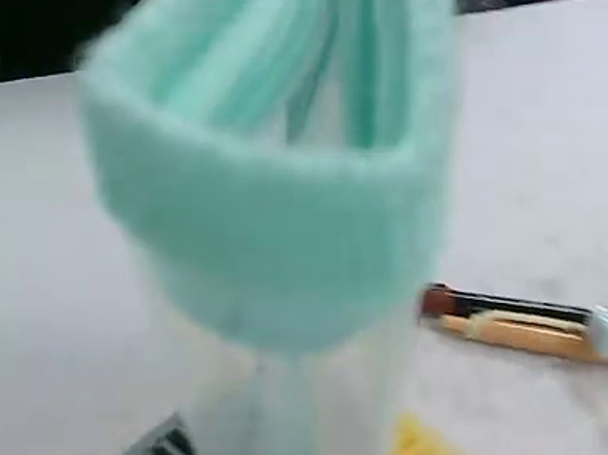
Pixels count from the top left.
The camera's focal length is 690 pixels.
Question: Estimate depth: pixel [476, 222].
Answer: Roughly 35 centimetres

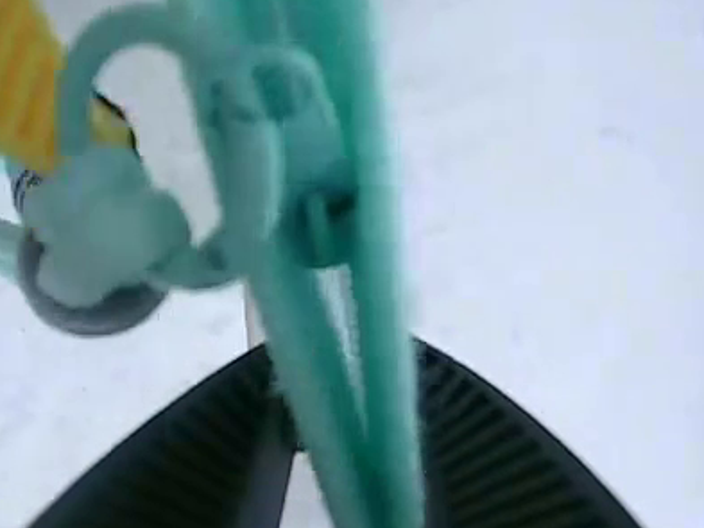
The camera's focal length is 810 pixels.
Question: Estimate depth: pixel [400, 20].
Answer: Roughly 27 centimetres

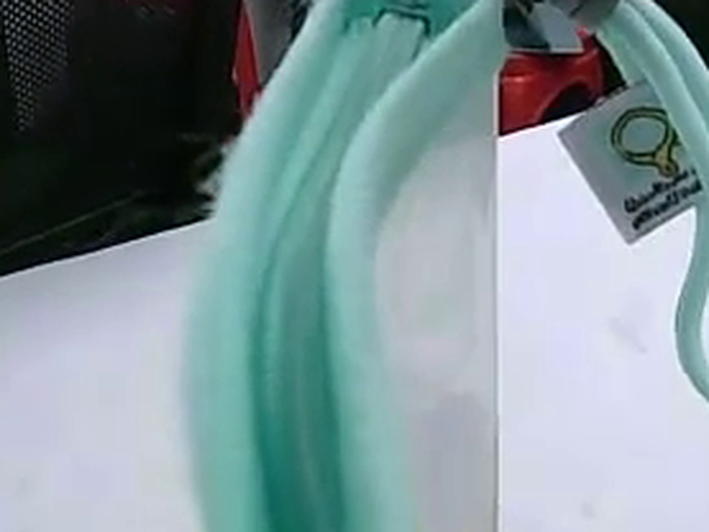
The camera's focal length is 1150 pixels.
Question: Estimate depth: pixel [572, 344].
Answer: Roughly 44 centimetres

